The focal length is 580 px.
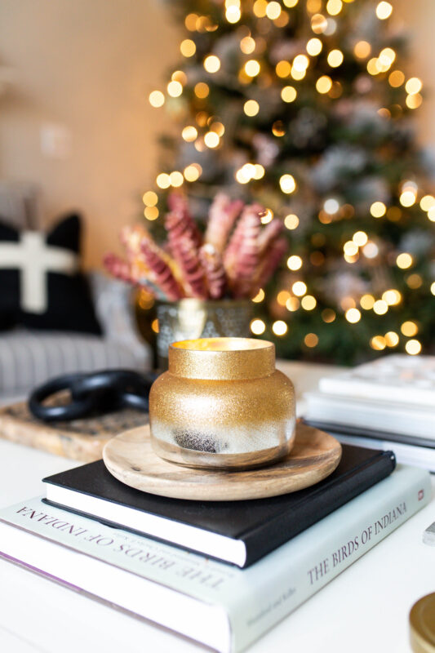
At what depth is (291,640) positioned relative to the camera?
0.30 metres

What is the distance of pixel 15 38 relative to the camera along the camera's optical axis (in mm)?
2209

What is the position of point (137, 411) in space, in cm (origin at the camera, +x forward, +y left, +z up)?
(73, 10, -11)

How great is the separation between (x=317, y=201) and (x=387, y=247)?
327 mm

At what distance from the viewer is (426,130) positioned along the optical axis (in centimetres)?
256

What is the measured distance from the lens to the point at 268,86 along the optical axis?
220 cm

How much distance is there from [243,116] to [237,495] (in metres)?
2.05

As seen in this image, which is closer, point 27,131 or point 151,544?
point 151,544

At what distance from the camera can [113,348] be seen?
170cm

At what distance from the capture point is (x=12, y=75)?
2.17m

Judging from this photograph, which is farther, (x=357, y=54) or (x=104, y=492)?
(x=357, y=54)

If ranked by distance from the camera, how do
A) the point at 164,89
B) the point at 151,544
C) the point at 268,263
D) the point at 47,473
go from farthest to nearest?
the point at 164,89 → the point at 268,263 → the point at 47,473 → the point at 151,544

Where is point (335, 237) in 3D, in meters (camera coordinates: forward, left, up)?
(2.12, -0.43, 0.33)

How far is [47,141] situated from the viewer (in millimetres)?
2369

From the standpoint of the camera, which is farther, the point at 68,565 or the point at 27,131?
the point at 27,131

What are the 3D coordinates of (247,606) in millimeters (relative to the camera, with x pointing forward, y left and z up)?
(295, -15, -144)

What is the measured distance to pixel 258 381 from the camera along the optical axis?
0.39 metres

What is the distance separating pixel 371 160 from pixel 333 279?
0.48 m

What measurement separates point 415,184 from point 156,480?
2.11m

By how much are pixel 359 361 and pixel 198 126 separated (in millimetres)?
1154

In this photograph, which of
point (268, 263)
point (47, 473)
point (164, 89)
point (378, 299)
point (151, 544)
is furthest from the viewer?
point (164, 89)

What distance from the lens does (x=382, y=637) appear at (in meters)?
0.31

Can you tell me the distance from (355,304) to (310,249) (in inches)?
10.9
